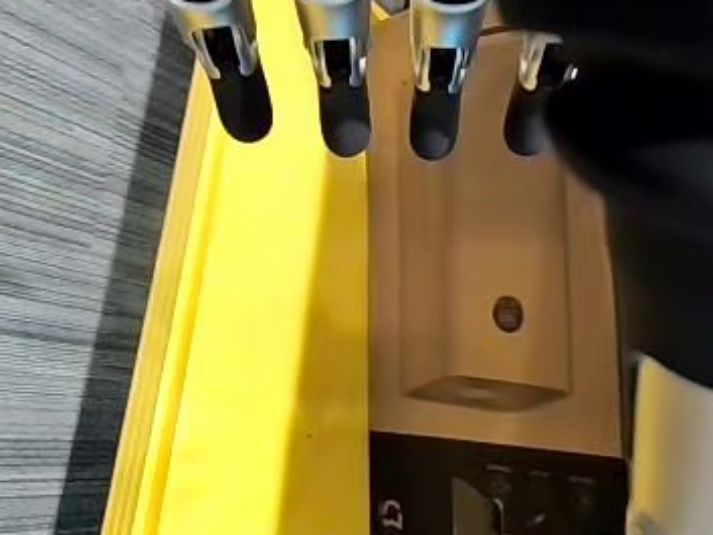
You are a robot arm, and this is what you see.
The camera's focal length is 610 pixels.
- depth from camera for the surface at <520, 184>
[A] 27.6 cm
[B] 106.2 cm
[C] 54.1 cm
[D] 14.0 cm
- [C] 54.1 cm
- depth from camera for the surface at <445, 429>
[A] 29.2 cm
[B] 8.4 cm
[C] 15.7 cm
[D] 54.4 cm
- [D] 54.4 cm
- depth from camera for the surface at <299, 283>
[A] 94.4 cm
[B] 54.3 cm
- [B] 54.3 cm
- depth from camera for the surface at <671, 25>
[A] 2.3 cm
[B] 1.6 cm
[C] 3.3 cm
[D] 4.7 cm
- [D] 4.7 cm
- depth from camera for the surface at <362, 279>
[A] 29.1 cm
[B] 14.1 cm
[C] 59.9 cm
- [C] 59.9 cm
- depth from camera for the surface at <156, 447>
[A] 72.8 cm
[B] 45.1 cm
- [B] 45.1 cm
